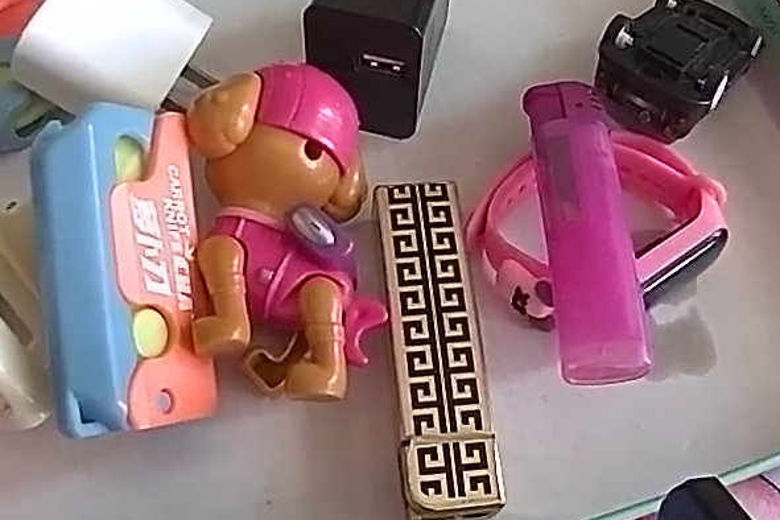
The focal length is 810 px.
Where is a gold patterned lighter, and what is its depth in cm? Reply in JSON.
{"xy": [440, 353], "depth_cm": 17.7}
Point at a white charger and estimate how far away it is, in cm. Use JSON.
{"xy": [111, 29], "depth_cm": 20.9}
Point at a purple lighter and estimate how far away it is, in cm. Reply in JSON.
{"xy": [586, 234], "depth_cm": 17.4}
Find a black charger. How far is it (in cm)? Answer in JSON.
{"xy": [382, 23], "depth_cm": 19.5}
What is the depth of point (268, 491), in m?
0.179
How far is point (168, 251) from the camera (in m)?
0.175
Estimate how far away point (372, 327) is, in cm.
18.2
